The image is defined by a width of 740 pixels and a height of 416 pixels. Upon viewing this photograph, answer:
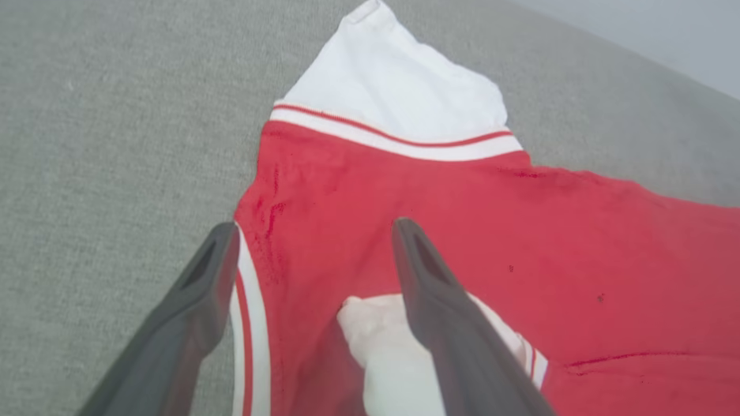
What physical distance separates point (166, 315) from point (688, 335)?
326 mm

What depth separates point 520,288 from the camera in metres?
0.233

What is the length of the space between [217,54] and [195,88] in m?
0.031

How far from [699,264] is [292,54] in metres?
0.334

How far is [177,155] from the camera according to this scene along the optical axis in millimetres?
192

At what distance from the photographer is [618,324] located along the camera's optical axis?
250 mm

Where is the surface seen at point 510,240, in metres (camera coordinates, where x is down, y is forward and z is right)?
(0.019, 0.244, 0.085)

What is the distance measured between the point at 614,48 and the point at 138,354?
0.528m

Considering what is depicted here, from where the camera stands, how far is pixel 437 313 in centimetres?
7.9

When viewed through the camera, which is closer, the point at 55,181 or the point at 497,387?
the point at 497,387

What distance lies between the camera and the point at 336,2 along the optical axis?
294 millimetres

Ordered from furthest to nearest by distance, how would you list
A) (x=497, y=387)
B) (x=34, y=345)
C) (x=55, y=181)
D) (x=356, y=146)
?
(x=356, y=146) → (x=55, y=181) → (x=34, y=345) → (x=497, y=387)

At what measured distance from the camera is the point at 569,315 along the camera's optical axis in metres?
0.239

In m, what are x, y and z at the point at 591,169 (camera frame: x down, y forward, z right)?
(-0.030, 0.305, 0.166)

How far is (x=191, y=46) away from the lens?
0.741 ft

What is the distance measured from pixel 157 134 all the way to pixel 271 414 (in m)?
0.148

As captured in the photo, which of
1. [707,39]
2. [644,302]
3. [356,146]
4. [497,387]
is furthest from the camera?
[707,39]

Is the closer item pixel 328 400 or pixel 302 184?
pixel 328 400

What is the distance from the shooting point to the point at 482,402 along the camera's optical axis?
0.209 feet

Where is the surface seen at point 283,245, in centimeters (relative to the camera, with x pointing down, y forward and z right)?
(1.9, 18.9, -4.3)

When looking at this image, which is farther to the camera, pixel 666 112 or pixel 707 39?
pixel 707 39

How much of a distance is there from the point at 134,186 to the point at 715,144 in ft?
1.708

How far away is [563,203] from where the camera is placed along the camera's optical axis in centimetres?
27.2
